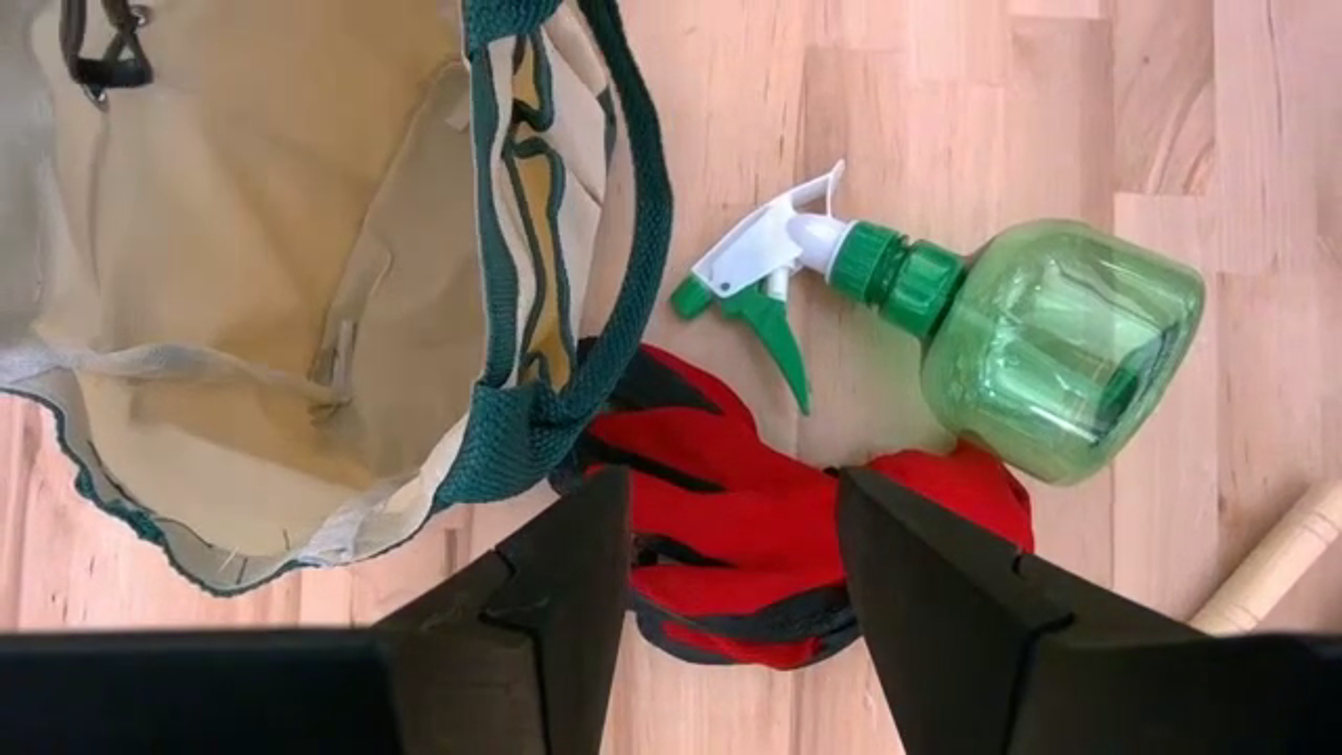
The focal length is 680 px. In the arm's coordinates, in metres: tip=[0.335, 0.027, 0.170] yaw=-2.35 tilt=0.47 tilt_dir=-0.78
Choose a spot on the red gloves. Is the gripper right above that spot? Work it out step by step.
Red gloves: at (734, 514)
Going straight down, the gripper lands at: (708, 486)
Offset right in the image ~ 0.009 m
Offset up in the image ~ -0.009 m
Image right, in the arm's axes = (cos(yaw), sin(yaw)) = (cos(-2.35), sin(-2.35)) = (-0.703, -0.711)
Image up, in the arm's axes = (-sin(yaw), cos(yaw)) = (0.711, -0.703)
Move = offset right * image right + offset up * image up = 0.009 * (-0.703, -0.711) + (-0.009) * (0.711, -0.703) = (-0.013, 0.000) m
New position = tip + move = (0.335, 0.027) + (-0.013, 0.000) = (0.322, 0.027) m
Length of the move = sqrt((-0.013)**2 + 0.000**2) = 0.013 m
Lined up (within 0.02 m)? 0.013 < 0.02, so yes
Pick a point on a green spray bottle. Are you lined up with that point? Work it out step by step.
Green spray bottle: at (1049, 347)
Going straight down, the gripper lands at: (708, 486)
Offset right in the image ~ 0.113 m
Offset up in the image ~ 0.046 m
Image right, in the arm's axes = (cos(yaw), sin(yaw)) = (cos(-2.35), sin(-2.35)) = (-0.703, -0.711)
Image up, in the arm's axes = (-sin(yaw), cos(yaw)) = (0.711, -0.703)
Move = offset right * image right + offset up * image up = 0.113 * (-0.703, -0.711) + 0.046 * (0.711, -0.703) = (-0.047, -0.113) m
New position = tip + move = (0.335, 0.027) + (-0.047, -0.113) = (0.288, -0.086) m
Length of the move = sqrt((-0.047)**2 + (-0.113)**2) = 0.122 m
Lined up (within 0.02 m)? 0.122 >= 0.02, so no
